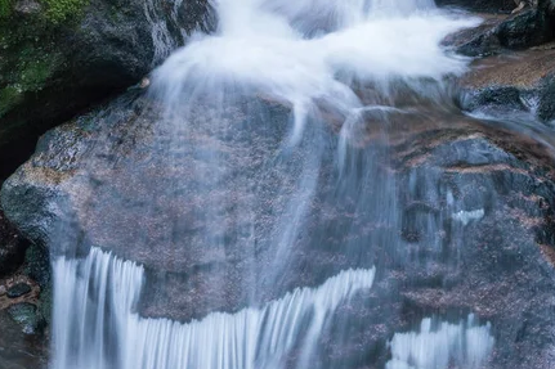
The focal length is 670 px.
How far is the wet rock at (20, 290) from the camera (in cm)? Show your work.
Endpoints: (5, 293), (31, 285)
Actual span ≈ 23.0 cm
Apparent span = sqrt((31 - 5)^2 + (293 - 285)^2) = 27 px
Depth = focal length * actual span / apparent span = 670 * 23.0 / 27 = 570.7 cm
